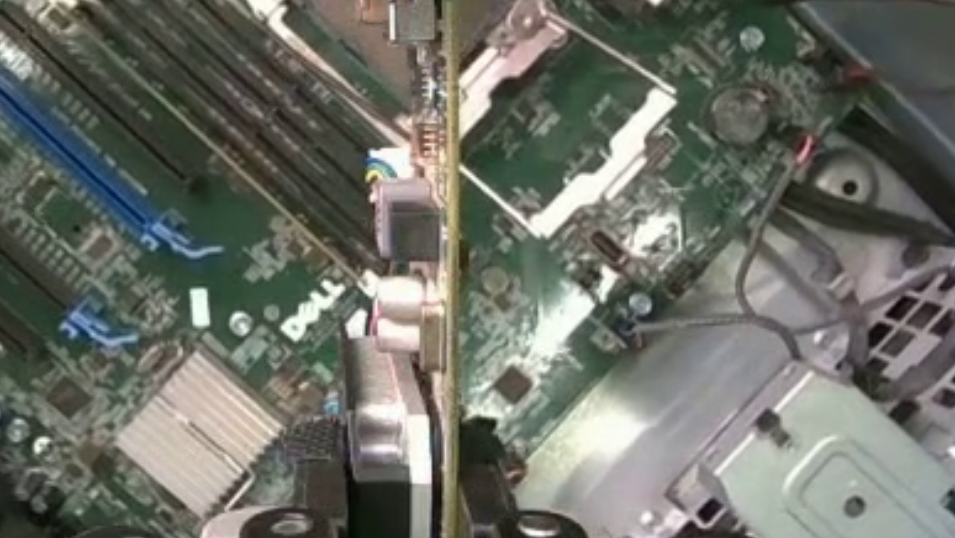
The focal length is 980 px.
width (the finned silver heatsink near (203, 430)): 0.04 metres
